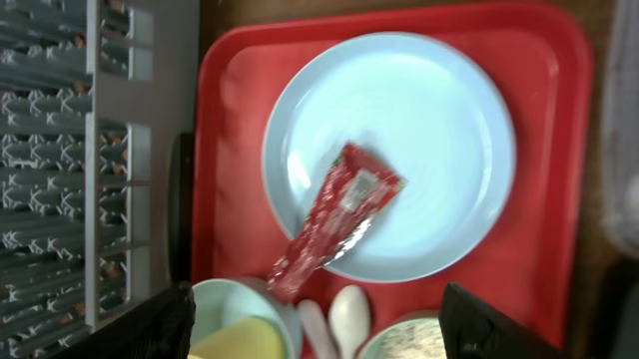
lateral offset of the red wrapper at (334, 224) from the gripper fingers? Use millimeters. Right by 13 millimeters
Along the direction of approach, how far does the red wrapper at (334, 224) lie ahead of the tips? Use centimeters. 14.1 centimeters
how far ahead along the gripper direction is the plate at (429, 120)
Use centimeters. 16.8 centimeters
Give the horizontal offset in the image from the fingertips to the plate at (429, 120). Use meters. Right by 0.084 meters
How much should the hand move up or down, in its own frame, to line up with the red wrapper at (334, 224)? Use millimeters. Down by 65 millimeters
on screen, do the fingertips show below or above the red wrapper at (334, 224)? Below
